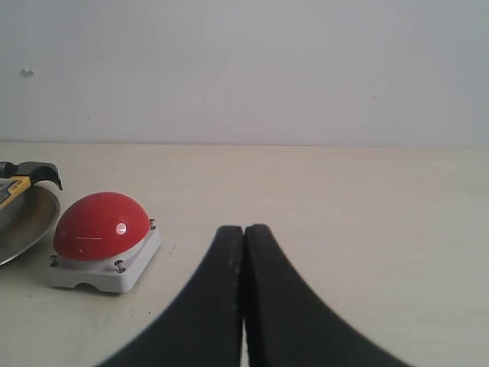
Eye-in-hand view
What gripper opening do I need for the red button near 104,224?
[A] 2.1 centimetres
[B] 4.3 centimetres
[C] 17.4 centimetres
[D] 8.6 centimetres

[D] 8.6 centimetres

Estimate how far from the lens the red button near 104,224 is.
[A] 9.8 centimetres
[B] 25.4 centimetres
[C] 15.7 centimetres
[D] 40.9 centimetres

[D] 40.9 centimetres

